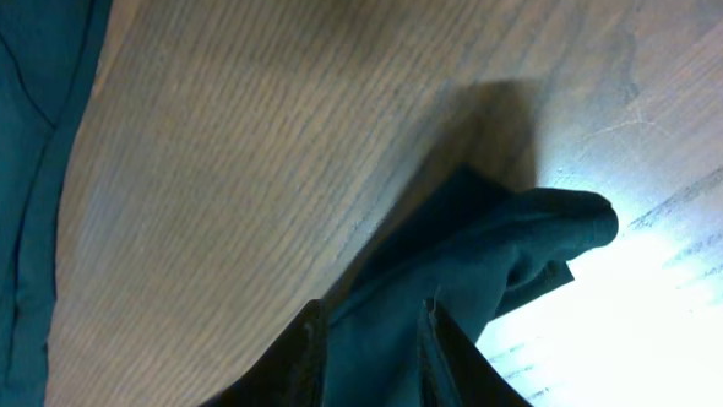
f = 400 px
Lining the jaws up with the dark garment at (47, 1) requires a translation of 0.143 m left and 0.072 m up.
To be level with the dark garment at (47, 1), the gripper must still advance 0.116 m.
